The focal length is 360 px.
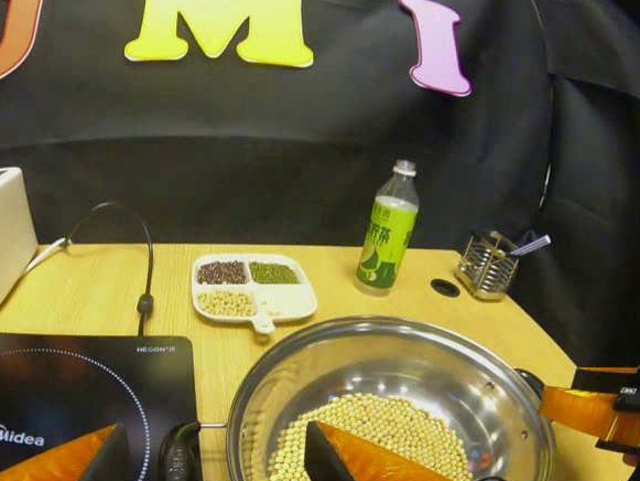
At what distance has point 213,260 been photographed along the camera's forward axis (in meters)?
0.481

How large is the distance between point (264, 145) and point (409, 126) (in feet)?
1.004

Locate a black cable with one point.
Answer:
(150, 271)

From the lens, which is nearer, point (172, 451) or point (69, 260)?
point (172, 451)

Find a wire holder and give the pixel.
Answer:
[486,264]

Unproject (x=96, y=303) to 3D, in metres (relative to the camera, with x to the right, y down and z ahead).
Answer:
(-0.261, 0.081, 0.348)

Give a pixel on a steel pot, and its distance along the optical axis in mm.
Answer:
(407, 365), 297 mm

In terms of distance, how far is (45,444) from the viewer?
0.129m

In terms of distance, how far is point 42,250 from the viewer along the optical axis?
1.415 feet

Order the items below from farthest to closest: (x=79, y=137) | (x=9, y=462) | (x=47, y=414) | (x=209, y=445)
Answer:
(x=79, y=137), (x=209, y=445), (x=47, y=414), (x=9, y=462)

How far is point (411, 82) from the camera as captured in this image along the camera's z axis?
655 millimetres

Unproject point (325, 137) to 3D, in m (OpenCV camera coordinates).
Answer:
(0.019, -0.223, 0.653)

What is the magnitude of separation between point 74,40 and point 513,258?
2.722 feet

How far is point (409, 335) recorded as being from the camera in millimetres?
300

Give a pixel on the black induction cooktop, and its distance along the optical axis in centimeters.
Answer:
(21, 398), 15.4 centimeters

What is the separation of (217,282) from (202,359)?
0.143 m

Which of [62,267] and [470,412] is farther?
[62,267]

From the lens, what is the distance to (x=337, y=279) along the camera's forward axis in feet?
1.681

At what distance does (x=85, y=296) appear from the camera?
1.169 ft

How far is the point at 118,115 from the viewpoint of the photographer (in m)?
0.502

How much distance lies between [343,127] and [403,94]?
0.539 ft

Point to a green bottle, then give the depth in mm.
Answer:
(387, 238), 449 mm
